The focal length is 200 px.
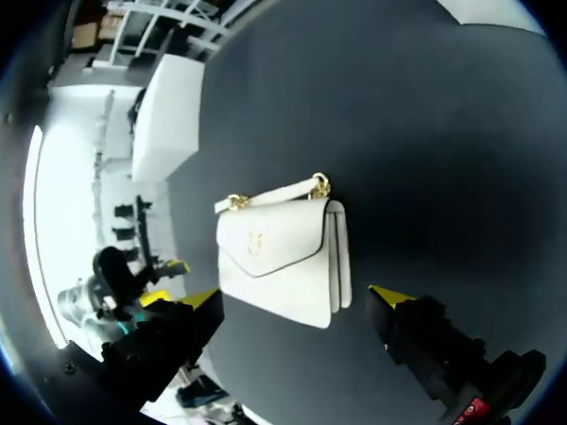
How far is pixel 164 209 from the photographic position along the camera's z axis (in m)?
0.715

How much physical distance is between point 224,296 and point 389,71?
0.523 metres

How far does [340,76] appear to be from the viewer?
0.690 feet

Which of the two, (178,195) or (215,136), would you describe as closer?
(215,136)

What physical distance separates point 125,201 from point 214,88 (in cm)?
192.4

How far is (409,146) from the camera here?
0.168 metres

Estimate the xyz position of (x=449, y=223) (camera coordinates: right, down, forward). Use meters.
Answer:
(0.160, 0.010, 0.146)

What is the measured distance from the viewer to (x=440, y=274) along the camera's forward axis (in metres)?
0.151

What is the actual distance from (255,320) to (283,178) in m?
0.283

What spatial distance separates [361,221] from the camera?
212 millimetres

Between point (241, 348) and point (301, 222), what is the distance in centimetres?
42.9

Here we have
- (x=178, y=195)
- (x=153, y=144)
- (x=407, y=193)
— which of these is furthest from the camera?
(x=178, y=195)

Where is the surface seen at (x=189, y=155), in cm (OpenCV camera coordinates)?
(-26.4, -16.0, 50.2)

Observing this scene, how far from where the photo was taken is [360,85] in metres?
0.195

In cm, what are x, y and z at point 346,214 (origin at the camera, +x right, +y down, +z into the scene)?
(7.2, 0.3, 22.3)

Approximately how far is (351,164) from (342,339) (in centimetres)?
23.4

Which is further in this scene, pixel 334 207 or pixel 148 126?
pixel 148 126

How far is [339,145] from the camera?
0.730ft

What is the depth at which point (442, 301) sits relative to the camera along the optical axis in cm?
14.6

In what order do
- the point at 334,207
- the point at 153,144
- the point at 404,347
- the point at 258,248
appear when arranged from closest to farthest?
the point at 404,347
the point at 334,207
the point at 258,248
the point at 153,144

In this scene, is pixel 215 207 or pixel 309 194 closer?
pixel 309 194

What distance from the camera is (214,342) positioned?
54.6cm

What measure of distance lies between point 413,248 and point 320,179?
0.135m
